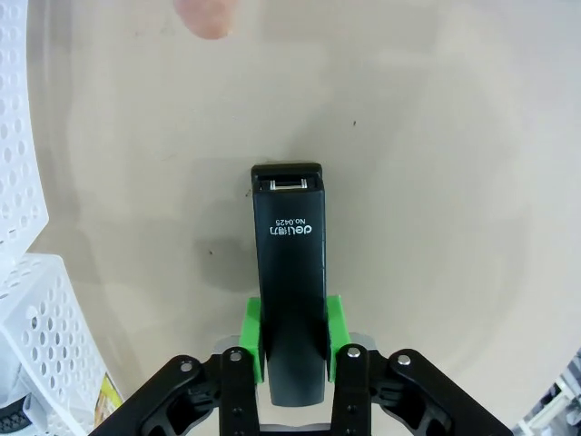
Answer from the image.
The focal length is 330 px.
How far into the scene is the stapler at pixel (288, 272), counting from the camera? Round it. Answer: Approximately 12 centimetres.
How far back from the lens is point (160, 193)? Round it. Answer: It's 15 centimetres away.
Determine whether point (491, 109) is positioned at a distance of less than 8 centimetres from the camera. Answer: no
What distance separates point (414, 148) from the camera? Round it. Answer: About 15 centimetres.
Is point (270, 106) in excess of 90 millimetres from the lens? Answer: yes
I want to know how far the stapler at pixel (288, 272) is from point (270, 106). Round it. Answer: Approximately 7 centimetres.
